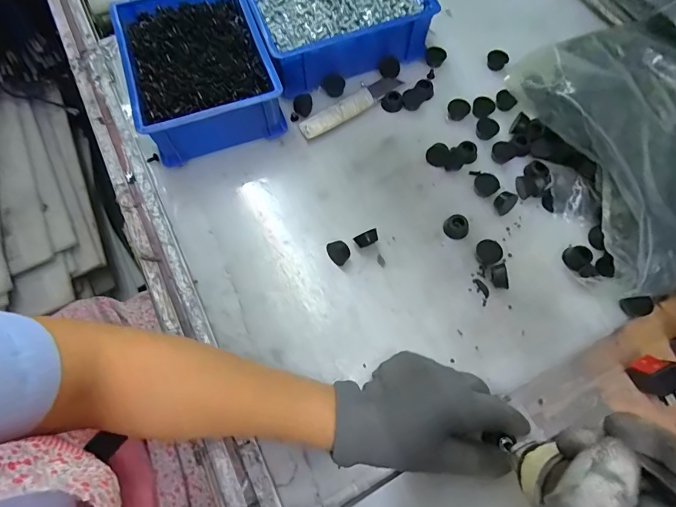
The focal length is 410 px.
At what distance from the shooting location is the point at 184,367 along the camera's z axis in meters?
0.289

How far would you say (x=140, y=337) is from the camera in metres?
0.286

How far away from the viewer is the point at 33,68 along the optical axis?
2.884ft

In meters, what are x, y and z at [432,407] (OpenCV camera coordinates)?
(0.065, 0.106, 0.278)

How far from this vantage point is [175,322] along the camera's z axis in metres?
0.374

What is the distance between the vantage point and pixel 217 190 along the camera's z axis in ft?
1.427

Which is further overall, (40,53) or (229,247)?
(40,53)

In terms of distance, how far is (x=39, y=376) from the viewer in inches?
9.25

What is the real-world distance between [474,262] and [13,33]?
105.4cm

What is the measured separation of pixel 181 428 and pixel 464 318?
25.3 cm

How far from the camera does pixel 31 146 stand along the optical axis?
88.2 centimetres

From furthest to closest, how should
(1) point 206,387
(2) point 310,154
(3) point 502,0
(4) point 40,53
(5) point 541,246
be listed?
(4) point 40,53, (3) point 502,0, (2) point 310,154, (5) point 541,246, (1) point 206,387

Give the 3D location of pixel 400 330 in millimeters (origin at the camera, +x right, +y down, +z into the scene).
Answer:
(58, 71, 375)

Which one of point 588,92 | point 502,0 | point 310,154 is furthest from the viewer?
point 502,0

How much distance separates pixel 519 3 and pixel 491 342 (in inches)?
17.54

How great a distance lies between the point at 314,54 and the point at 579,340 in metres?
0.383

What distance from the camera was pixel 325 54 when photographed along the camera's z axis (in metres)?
0.436

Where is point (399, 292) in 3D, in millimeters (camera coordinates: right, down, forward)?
(59, 37, 391)

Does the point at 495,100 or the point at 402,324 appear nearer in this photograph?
the point at 402,324

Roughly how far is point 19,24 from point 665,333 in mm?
1182

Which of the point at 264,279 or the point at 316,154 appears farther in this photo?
the point at 316,154

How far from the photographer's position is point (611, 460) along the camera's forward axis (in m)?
0.152

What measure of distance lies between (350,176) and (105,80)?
1.035 ft
